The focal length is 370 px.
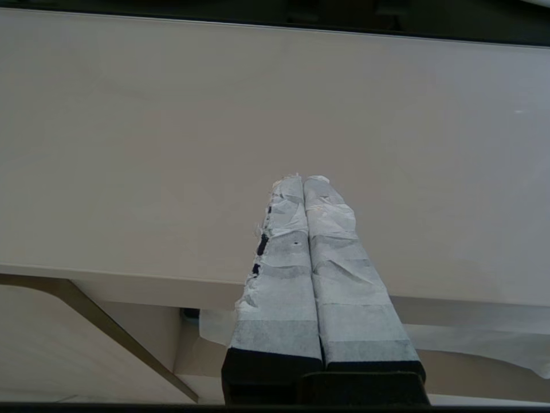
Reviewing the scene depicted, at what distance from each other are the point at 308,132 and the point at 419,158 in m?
0.083

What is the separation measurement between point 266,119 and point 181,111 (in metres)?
0.065

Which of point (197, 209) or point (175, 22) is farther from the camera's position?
point (175, 22)

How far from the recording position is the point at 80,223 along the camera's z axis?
226mm

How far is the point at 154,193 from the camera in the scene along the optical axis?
0.793 feet

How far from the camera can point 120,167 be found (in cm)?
25.2

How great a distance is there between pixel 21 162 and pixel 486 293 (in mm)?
308

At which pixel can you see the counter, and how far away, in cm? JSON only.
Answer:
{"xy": [105, 143], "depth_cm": 26.5}

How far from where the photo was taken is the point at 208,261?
21.5 centimetres

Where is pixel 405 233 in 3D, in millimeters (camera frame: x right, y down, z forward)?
(82, 17, 234)

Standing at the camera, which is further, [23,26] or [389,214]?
[23,26]

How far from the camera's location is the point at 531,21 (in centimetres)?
36.8

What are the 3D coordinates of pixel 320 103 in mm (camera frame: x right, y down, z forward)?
(36, -82, 300)

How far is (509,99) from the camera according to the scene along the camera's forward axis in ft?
1.033

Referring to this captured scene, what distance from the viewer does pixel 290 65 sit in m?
0.326

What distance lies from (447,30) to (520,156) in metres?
0.162

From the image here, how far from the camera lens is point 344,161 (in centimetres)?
26.5

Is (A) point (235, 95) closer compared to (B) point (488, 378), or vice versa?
(A) point (235, 95)
